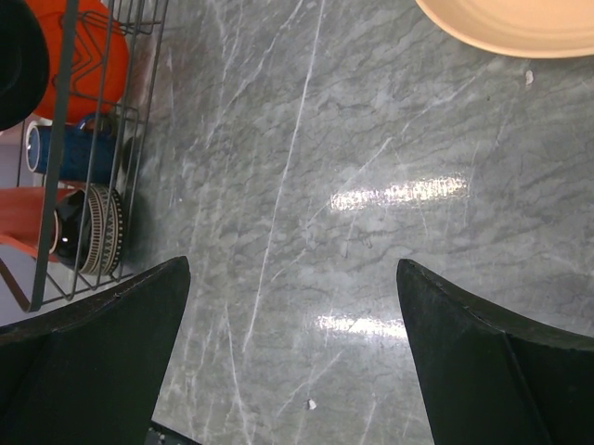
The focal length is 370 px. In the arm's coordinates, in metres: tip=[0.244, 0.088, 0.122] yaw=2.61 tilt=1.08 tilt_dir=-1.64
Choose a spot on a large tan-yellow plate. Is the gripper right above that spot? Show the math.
Large tan-yellow plate: pixel (521, 28)
Spot straight below the gripper: (409, 253)
Error right in the picture ≈ 0.067 m
Error up in the picture ≈ 0.122 m
Picture right, in the arm's axes = (cos(yaw), sin(yaw)) = (cos(2.61), sin(2.61)) = (-0.862, 0.507)
Picture up, in the arm's axes = (-sin(yaw), cos(yaw)) = (-0.507, -0.862)
Move = error right × picture right + error up × picture up = 0.067 × (-0.862, 0.507) + 0.122 × (-0.507, -0.862) = (-0.120, -0.071) m
Target = tip + move = (0.244, 0.088) + (-0.120, -0.071) = (0.124, 0.017) m
Length of the move = √((-0.120)² + (-0.071)²) = 0.139 m
Lined up (within 0.02 m)? 0.139 ≥ 0.02, so no
